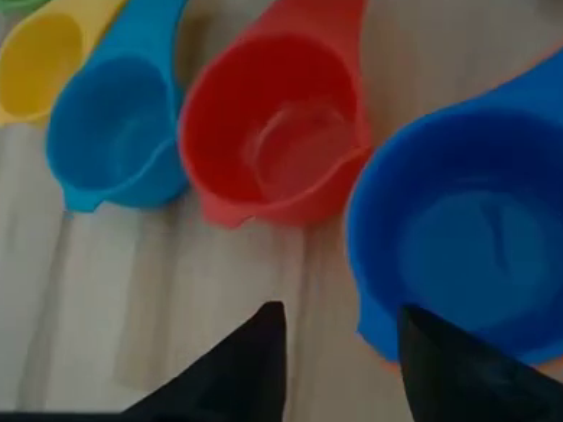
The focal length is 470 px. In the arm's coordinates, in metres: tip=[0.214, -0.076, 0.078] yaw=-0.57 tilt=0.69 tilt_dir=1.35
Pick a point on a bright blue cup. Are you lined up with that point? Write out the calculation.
Bright blue cup: pixel (500, 259)
Where the gripper would land if lowered vertically: (394, 356)
Gap right in the image ≈ 0.043 m
Gap up in the image ≈ 0.033 m
Image right, in the arm's axes = (cos(yaw), sin(yaw)) = (cos(-0.57), sin(-0.57)) = (0.842, -0.540)
Image up, in the arm's axes = (-sin(yaw), cos(yaw)) = (0.540, 0.842)
Move = gap right · image right + gap up · image up = 0.043 · (0.842, -0.540) + 0.033 · (0.540, 0.842) = (0.054, 0.005) m
New position = tip + move = (0.214, -0.076) + (0.054, 0.005) = (0.268, -0.071) m
Distance to move = √(0.054² + 0.005²) = 0.054 m
Lined up (within 0.02 m)? 0.054 ≥ 0.02, so no
